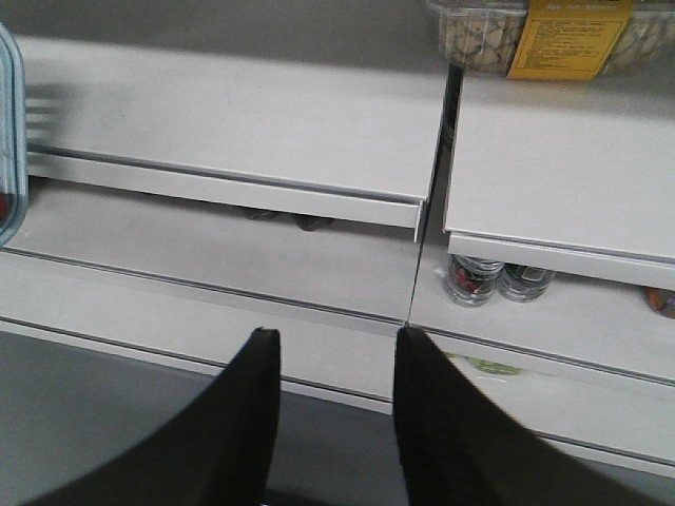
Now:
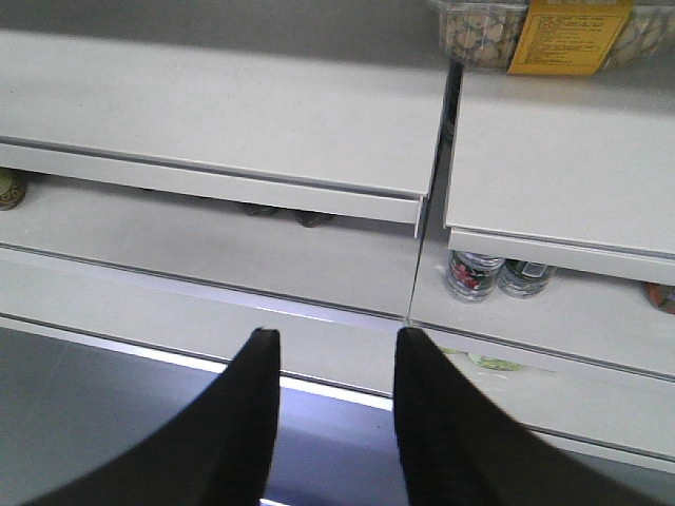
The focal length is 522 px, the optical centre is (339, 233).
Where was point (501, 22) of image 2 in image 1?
[500, 27]
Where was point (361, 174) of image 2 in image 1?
[361, 178]
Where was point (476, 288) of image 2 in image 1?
[475, 292]
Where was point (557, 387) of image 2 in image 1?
[557, 391]
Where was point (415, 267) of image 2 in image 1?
[414, 271]
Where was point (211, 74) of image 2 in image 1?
[212, 78]
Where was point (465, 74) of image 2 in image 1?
[465, 78]
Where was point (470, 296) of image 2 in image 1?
[470, 300]
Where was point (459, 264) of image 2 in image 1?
[458, 268]
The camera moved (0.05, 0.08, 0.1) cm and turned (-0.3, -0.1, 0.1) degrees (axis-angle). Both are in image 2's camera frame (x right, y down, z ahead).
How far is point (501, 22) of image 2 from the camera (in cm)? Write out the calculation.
Same point in image 1: (500, 27)
Lens distortion: small
With the camera's turn undone = (500, 27) rotated by (0.3, 0.1, -0.1) degrees = (501, 23)
Shift in y = 23 − 22 = 1 px, too small to triangulate
Depth ≈ 42.2 cm
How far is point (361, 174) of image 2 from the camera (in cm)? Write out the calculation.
Same point in image 1: (361, 178)
Lens distortion: small
With the camera's turn undone = (361, 178) rotated by (0.3, 0.1, -0.1) degrees = (362, 175)
Shift in x = 362 − 361 = 1 px, too small to triangulate
Depth ≈ 44.0 cm
